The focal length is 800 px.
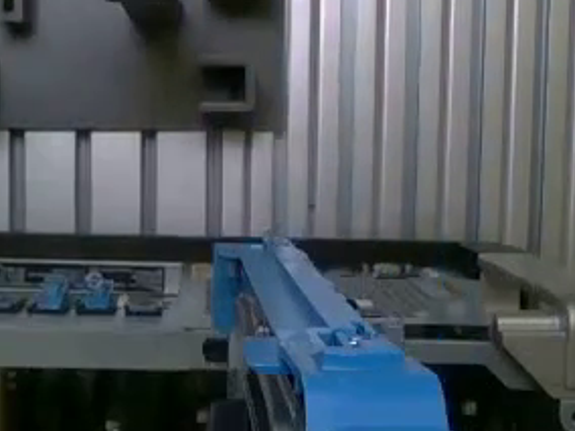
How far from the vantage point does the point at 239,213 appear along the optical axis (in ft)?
1.585

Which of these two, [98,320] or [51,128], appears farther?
[51,128]

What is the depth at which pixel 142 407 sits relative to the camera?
0.463 metres

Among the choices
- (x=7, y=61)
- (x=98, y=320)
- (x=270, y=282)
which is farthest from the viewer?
(x=7, y=61)

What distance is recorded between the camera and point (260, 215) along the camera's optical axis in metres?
0.484

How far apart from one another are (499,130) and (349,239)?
116 mm

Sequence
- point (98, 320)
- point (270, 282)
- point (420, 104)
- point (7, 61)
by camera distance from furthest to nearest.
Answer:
point (420, 104) → point (7, 61) → point (98, 320) → point (270, 282)

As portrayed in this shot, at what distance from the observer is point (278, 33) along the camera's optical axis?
0.473m

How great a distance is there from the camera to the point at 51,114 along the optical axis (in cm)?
46.0

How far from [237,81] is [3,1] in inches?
5.67

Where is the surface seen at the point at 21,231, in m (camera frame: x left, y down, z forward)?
(0.156, 0.009, 0.456)

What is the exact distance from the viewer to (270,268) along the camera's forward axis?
191mm

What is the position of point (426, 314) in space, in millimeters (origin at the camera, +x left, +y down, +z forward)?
(-61, 43, 355)

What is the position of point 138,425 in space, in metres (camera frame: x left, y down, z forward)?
(0.087, 0.123, 0.464)

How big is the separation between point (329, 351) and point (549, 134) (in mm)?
407

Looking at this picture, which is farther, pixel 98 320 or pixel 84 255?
pixel 84 255

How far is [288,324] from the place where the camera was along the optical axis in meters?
0.150

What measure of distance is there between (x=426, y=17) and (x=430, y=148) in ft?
0.262

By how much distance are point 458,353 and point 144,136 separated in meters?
0.231

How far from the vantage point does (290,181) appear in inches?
19.04

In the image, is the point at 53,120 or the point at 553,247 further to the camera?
the point at 553,247

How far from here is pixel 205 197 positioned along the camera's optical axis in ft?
1.575

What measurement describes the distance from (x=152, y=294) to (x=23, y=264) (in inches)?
3.48
